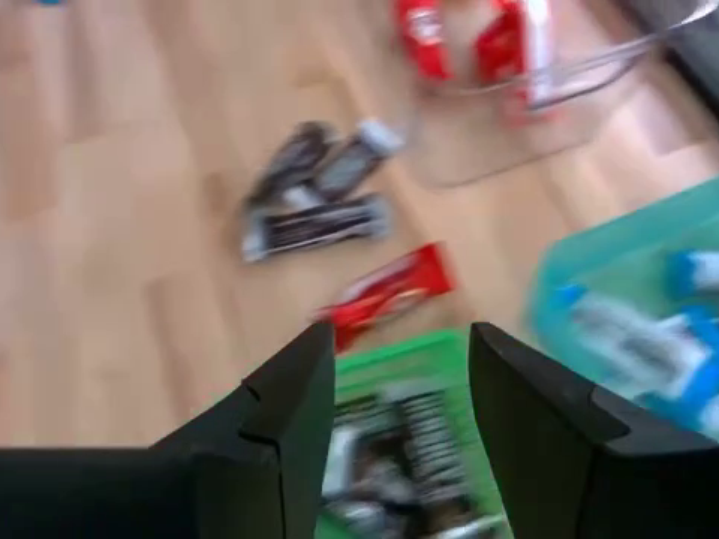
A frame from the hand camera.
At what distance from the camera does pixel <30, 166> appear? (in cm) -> 34.7 centimeters
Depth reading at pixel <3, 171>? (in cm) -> 34.7 centimeters
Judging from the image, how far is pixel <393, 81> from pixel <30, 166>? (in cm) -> 26.7 centimeters
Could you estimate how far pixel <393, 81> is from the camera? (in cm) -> 36.4 centimeters
